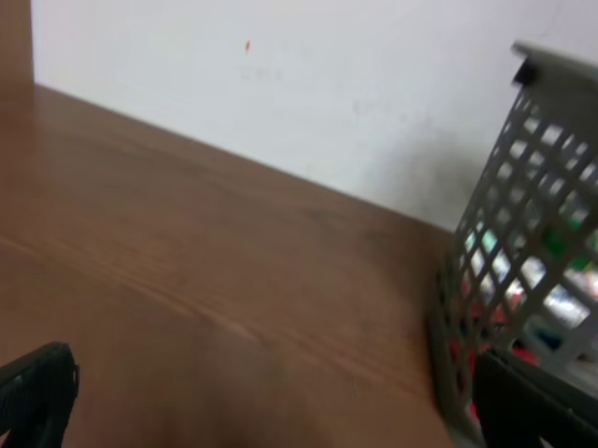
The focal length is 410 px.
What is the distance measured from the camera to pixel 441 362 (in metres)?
0.379

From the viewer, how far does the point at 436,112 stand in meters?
0.578

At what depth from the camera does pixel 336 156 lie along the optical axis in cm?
63.8

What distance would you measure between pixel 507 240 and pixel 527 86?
135 mm

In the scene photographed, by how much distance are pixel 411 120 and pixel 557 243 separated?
1.228 feet

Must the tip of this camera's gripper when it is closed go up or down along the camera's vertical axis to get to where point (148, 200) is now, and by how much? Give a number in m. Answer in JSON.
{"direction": "up", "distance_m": 0.062}

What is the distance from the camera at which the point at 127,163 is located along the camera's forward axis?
0.542m

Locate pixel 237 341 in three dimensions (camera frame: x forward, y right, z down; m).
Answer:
(0.354, -0.055, 0.104)

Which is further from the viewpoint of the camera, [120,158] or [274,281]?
[120,158]

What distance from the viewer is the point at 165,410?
28.3 centimetres

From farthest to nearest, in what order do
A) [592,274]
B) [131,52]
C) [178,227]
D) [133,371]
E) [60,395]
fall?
[131,52] → [178,227] → [133,371] → [592,274] → [60,395]

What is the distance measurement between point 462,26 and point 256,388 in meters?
0.493

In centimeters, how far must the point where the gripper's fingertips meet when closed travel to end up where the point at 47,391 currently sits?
4.8

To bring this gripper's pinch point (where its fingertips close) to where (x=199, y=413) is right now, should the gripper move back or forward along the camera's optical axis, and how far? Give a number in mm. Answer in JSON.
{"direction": "forward", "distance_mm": 195}

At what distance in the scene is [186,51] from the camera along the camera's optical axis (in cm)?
59.7

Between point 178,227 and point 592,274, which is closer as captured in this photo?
point 592,274

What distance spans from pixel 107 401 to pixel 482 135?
558mm

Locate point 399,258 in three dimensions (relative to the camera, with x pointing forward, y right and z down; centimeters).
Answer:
(54.8, 13.2, 4.6)

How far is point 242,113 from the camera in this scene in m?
0.632

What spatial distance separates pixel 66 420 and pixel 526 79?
38.7 cm

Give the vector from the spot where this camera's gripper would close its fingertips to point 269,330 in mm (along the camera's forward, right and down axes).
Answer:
(280, -21, 65)

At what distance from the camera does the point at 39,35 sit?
2.051 ft

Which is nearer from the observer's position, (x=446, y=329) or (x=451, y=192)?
(x=446, y=329)

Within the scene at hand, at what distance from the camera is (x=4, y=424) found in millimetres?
69

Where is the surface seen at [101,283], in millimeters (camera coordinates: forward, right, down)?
(359, -181, 54)

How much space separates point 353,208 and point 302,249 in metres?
0.160

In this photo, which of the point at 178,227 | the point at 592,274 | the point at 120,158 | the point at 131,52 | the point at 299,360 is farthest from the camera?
the point at 131,52
